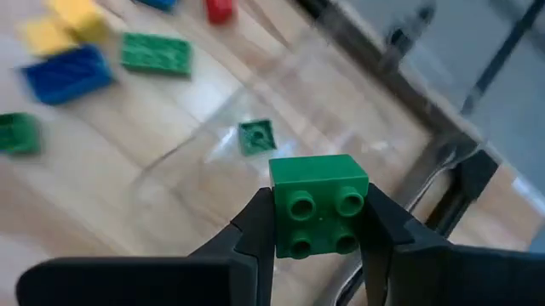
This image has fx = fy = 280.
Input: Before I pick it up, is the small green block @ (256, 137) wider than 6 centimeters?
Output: no
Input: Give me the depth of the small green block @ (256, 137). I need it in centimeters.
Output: Depth: 26.8 centimeters.
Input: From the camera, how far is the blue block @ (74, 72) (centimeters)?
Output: Roughly 23.5 centimeters from the viewpoint.
